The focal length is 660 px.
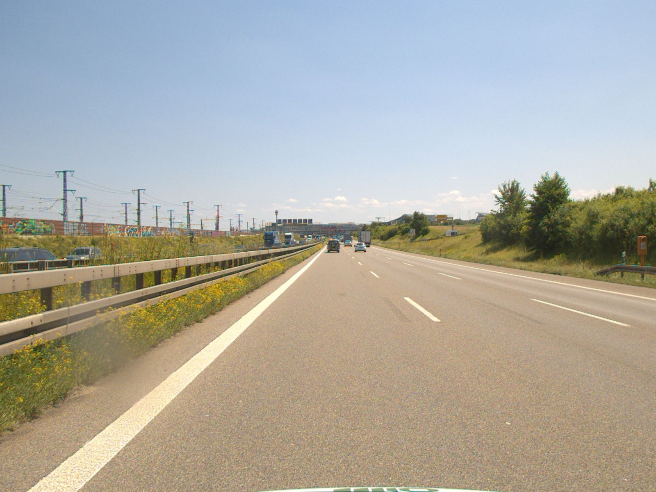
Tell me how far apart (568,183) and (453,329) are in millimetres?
56577

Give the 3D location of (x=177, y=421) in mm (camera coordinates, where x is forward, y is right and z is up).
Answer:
(5694, -1283, -1426)

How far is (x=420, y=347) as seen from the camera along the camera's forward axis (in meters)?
9.82

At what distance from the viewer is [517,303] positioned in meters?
17.2

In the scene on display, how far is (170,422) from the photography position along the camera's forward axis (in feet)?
18.5

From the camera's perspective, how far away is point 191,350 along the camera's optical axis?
30.5ft

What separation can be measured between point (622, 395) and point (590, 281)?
22887 mm

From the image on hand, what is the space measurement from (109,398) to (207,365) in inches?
75.3

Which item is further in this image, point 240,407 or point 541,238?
point 541,238

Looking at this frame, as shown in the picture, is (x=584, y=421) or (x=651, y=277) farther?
(x=651, y=277)

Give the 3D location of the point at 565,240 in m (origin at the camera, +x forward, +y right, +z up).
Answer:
(58.25, 21.10, 0.45)

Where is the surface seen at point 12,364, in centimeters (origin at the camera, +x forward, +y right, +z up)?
(606, -283, -102)

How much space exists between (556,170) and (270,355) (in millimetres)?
59442

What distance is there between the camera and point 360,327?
1195cm

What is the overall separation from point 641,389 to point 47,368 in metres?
6.02

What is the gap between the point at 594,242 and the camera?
5120cm

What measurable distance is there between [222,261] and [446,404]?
619 inches

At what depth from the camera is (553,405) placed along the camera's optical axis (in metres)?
6.27

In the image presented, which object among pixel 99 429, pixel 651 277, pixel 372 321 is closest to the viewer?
pixel 99 429

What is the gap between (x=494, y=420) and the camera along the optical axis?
5.72 m

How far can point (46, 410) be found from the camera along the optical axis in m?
5.87

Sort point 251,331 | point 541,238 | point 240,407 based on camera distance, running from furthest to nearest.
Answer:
point 541,238
point 251,331
point 240,407

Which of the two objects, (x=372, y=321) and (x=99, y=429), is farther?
(x=372, y=321)
